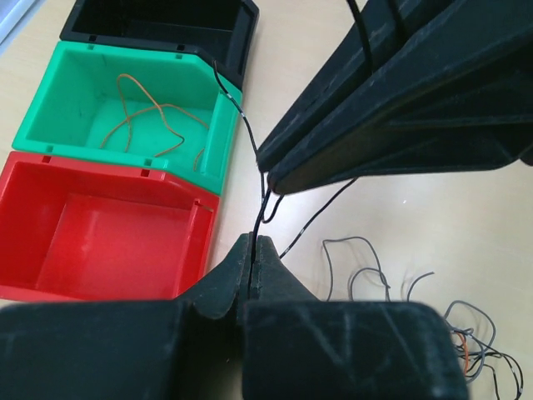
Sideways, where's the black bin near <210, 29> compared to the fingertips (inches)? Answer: left by 2.7 in
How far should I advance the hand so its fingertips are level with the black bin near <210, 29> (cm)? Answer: roughly 35.3 cm
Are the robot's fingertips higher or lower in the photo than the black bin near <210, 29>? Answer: lower
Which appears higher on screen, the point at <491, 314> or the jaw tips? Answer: the jaw tips
